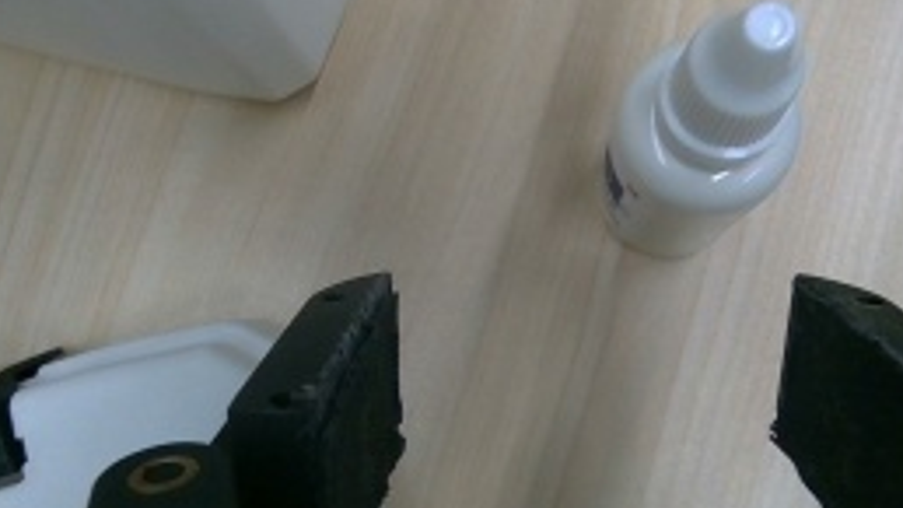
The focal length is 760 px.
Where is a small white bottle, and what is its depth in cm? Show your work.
Pixel: (701, 145)
Edge pixels: (652, 60), (765, 198)
Span in the image = √((765 − 652)² + (198 − 60)²) = 178 px
True span ≈ 2.9 cm
Depth = focal length × true span ÷ span in the image = 760 × 2.9 ÷ 178 = 12.4 cm
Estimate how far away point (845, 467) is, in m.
0.09
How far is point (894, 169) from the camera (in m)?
0.17
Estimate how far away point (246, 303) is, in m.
0.17
